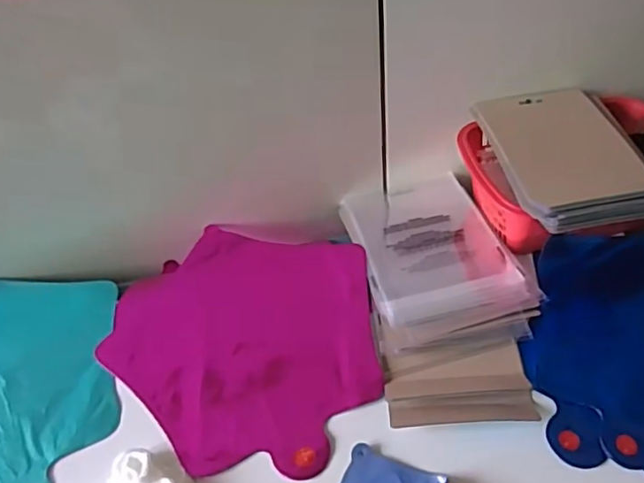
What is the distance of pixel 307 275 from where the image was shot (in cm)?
56.2

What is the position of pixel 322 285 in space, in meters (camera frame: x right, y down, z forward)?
(0.003, 0.041, 0.552)

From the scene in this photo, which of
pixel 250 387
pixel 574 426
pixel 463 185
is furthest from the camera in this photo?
pixel 463 185

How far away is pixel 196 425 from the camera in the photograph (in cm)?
47.0

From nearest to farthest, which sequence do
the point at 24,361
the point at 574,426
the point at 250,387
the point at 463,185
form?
the point at 574,426 < the point at 250,387 < the point at 24,361 < the point at 463,185

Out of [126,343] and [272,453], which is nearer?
[272,453]

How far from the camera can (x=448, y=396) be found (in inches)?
18.22

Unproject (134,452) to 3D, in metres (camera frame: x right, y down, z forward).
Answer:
(-0.133, 0.154, 0.444)

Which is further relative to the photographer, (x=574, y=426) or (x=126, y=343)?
(x=126, y=343)

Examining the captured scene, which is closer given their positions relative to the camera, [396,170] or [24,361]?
[24,361]

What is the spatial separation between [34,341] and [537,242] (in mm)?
464

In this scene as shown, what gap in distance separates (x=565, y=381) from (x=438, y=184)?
10.56 inches

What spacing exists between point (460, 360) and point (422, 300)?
6.1 cm

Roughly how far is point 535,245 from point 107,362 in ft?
1.302

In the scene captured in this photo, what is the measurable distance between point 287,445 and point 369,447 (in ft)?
0.206

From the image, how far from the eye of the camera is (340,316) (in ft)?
1.711

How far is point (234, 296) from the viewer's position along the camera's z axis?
55.6 centimetres

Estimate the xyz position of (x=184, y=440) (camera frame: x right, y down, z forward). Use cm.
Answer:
(-10.2, 15.3, 46.3)

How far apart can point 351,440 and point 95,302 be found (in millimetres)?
278

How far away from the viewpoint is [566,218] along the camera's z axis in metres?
0.456

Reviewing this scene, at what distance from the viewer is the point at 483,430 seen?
0.433m

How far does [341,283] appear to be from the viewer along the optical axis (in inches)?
21.55

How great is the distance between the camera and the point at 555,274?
1.738 feet
